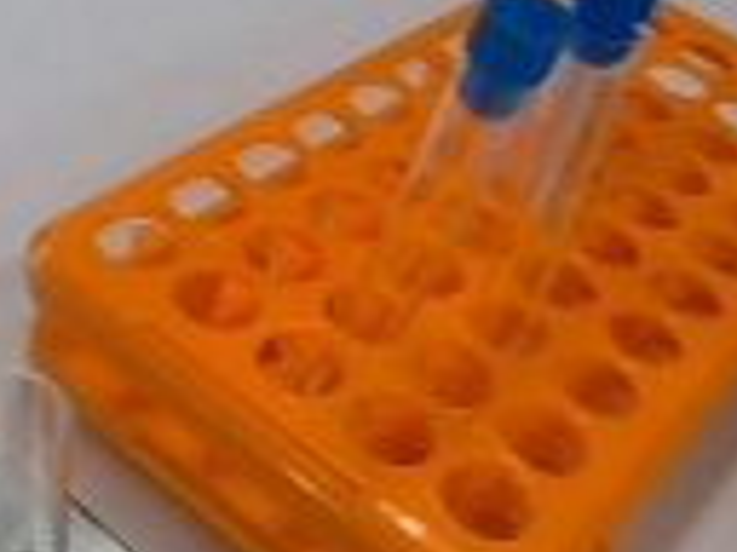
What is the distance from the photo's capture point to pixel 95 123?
0.367 meters

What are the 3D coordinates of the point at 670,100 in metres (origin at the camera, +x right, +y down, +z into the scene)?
(0.084, -0.049, 0.362)

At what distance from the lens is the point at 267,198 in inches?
11.07

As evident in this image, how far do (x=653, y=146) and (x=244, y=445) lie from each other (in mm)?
159

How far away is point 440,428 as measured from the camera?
242 mm

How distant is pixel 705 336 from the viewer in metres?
0.285

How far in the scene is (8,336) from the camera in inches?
11.66

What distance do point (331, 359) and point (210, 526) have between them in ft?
0.161

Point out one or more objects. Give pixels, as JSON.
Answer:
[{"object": "clear uncapped tube", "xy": [8, 514]}]

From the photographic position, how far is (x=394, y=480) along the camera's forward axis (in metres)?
0.228

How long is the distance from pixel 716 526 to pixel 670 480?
1.6cm

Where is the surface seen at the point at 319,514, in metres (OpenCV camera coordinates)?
(-0.009, 0.044, 0.228)

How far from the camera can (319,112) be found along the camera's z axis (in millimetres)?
314

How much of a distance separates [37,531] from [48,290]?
10.8cm

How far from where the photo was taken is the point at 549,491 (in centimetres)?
23.7
